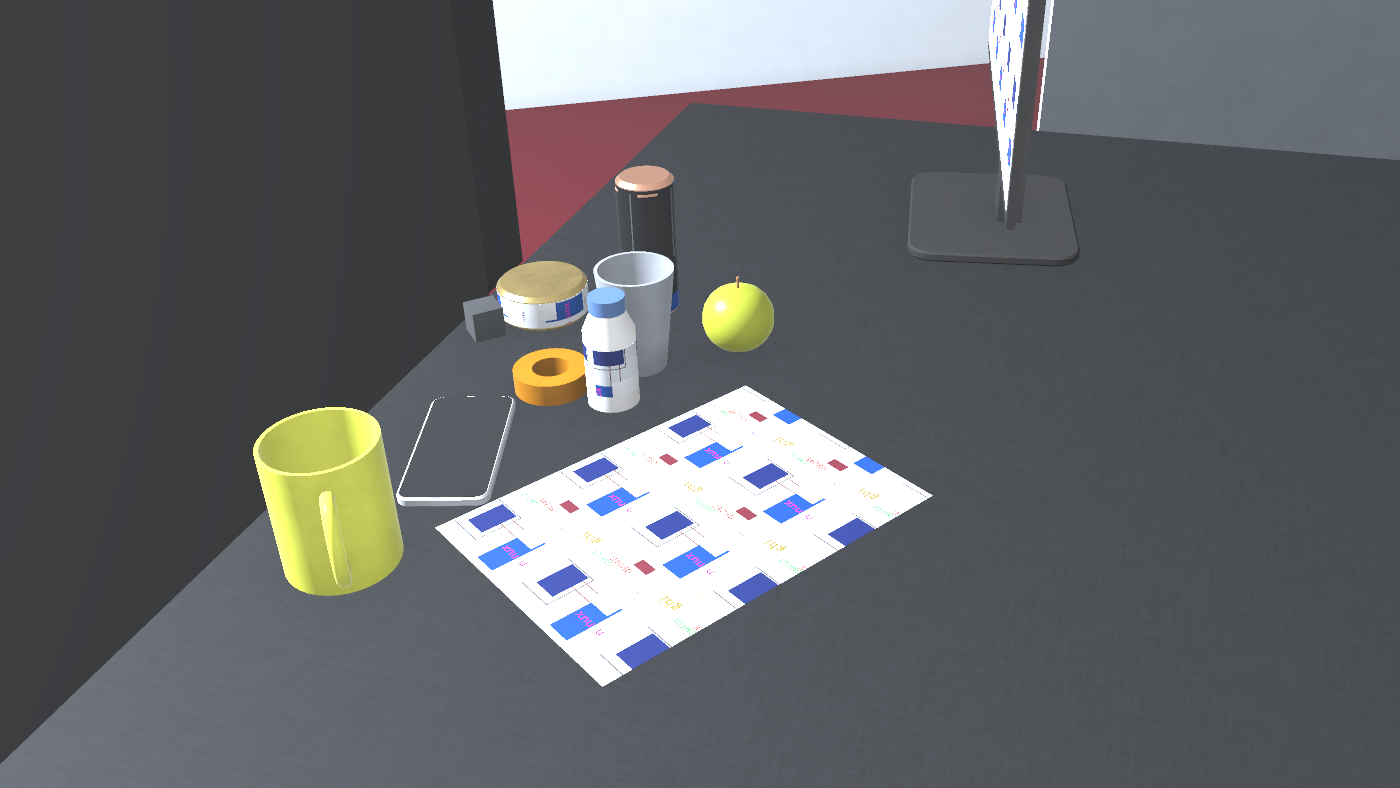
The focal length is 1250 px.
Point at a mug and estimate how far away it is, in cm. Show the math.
Pixel: (330, 500)
Edge pixels: (270, 516), (391, 486)
Apparent span = sqrt((391 - 270)**2 + (516 - 486)**2) = 125 px
True span ~ 7.9 cm
Depth = focal length * true span / apparent span = 1250 * 7.9 / 125 = 79.0 cm
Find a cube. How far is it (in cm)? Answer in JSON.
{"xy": [484, 318], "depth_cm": 112.9}
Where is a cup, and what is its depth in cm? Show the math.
Pixel: (643, 301)
Edge pixels: (624, 253), (667, 344)
Apparent span = sqrt((667 - 624)**2 + (344 - 253)**2) = 101 px
True span ~ 8.9 cm
Depth = focal length * true span / apparent span = 1250 * 8.9 / 101 = 110.1 cm
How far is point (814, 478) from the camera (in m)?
0.940
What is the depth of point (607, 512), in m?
0.911
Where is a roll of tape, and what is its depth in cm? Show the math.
Pixel: (550, 377)
Edge pixels: (514, 380), (585, 374)
Apparent span = sqrt((585 - 514)**2 + (380 - 374)**2) = 71 px
True span ~ 5.9 cm
Depth = focal length * true span / apparent span = 1250 * 5.9 / 71 = 103.9 cm
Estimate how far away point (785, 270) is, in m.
1.245
